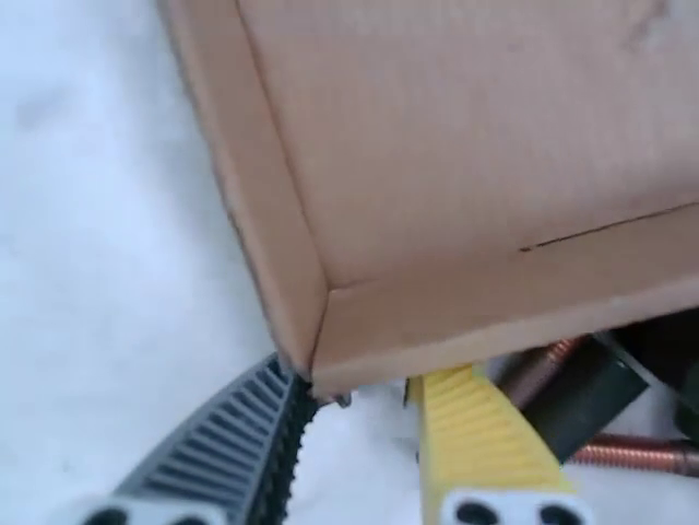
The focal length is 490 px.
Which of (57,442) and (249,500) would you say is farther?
(57,442)

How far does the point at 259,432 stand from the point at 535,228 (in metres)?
0.078

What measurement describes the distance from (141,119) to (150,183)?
1.5cm

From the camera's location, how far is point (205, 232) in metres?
0.123

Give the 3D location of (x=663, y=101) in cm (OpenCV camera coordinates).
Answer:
(6.9, -3.6, 10.9)

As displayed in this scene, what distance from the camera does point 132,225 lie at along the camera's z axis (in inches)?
4.85

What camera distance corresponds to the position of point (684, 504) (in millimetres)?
140

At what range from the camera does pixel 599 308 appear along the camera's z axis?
8.8 cm

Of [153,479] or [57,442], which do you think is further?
[57,442]

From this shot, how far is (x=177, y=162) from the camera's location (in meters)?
0.118

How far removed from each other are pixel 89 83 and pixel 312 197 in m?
0.057

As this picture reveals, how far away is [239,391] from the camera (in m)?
0.101

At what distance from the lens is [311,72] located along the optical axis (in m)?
0.111

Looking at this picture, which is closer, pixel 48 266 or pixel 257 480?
pixel 257 480

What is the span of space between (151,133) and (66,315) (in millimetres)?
54

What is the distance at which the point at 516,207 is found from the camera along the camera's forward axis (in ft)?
0.386

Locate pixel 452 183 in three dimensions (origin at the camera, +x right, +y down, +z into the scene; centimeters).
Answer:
(2.4, -1.9, 11.7)

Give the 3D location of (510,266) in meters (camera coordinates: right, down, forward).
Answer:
(0.037, 0.000, 0.114)

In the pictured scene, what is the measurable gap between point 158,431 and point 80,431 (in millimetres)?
23

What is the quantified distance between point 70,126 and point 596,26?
0.121m

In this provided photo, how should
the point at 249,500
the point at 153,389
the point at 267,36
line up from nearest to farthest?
the point at 249,500 → the point at 267,36 → the point at 153,389

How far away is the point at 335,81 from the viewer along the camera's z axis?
111 millimetres

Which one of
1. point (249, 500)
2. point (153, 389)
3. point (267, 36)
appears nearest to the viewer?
point (249, 500)
